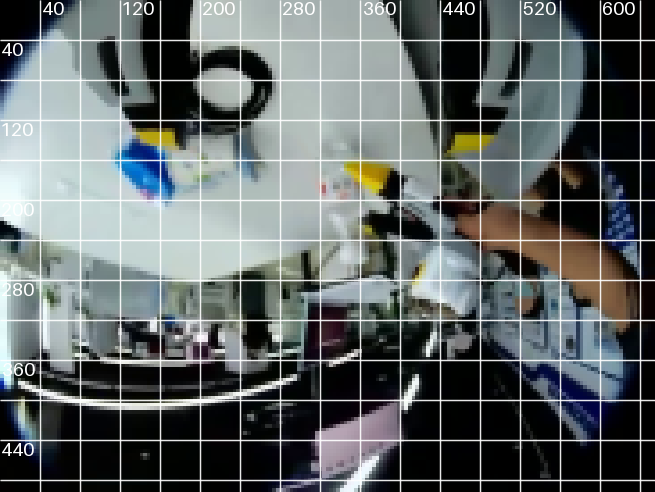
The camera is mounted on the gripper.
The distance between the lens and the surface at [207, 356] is 276.6cm.
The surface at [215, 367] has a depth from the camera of 469.6cm.
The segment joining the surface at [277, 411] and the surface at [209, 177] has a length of 63.8cm.
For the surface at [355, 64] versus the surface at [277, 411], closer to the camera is the surface at [355, 64].
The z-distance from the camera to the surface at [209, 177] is 23.5cm.
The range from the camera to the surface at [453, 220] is 19.1cm.
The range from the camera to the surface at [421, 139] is 29.7cm.
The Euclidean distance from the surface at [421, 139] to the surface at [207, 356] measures 375.0cm.
